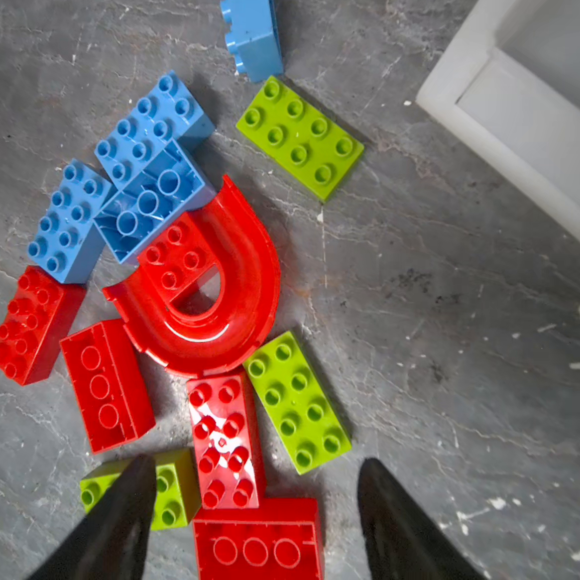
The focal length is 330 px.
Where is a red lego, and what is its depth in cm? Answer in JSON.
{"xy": [44, 304], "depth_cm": 19.9}
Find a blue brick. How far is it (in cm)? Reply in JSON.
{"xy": [67, 245], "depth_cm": 19.5}
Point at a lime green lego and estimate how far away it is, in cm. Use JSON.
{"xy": [309, 145], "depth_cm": 17.4}
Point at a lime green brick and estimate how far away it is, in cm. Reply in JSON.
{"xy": [176, 483], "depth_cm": 18.4}
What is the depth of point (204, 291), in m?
0.202
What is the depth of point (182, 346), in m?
0.191
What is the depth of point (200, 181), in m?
0.186
